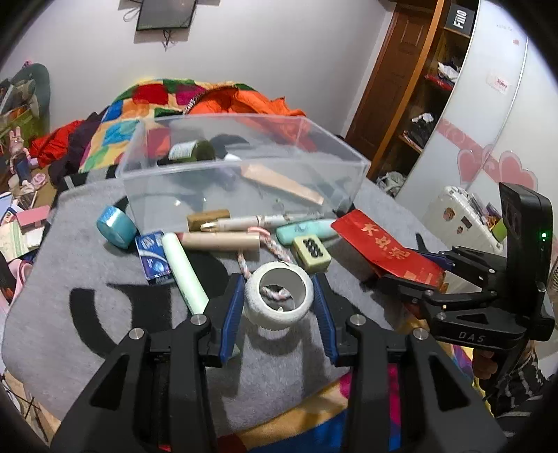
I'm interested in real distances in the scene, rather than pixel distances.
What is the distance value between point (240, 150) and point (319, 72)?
199.5cm

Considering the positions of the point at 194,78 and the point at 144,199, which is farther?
the point at 194,78

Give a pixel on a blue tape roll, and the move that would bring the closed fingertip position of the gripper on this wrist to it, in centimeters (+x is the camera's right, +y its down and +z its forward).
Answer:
[117, 227], offset (-13.6, -3.3, 1.1)

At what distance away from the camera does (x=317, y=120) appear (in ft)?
7.112

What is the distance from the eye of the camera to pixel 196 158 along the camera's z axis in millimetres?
225

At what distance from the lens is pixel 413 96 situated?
1.006 meters

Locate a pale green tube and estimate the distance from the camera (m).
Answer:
(183, 268), 0.141 m

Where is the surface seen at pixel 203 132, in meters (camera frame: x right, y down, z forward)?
(-0.109, -0.132, 0.273)

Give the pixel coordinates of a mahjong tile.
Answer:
(311,253)

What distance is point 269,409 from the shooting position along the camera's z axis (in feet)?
0.316

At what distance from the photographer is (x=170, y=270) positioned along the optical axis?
0.493 feet

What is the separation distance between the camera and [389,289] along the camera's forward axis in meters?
0.156

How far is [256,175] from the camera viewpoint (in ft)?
0.596

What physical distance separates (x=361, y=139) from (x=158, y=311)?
2.511 meters

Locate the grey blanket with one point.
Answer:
[87, 244]

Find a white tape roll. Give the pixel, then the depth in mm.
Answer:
[278,300], 159 mm

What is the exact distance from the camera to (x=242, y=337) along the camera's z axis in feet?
0.432

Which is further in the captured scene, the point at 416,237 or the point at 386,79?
the point at 386,79

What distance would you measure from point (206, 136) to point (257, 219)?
6.70 inches

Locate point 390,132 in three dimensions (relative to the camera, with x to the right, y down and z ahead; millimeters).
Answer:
(763, -632, 1223)

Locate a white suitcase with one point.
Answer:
[464,216]

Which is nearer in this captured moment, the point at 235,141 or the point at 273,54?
the point at 235,141

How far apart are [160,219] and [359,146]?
246.4 cm
